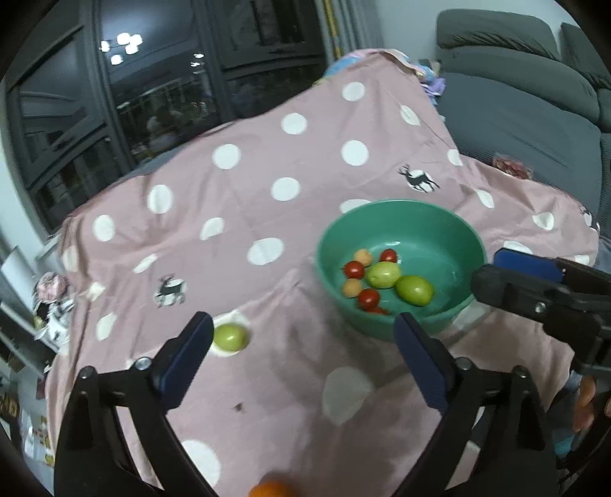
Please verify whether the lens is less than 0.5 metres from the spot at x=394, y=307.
yep
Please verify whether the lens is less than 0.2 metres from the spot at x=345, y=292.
nope
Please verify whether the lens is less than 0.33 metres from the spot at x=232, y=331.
yep
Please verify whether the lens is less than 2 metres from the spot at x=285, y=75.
yep
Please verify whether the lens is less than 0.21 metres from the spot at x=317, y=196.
nope
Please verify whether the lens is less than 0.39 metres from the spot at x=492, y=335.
yep
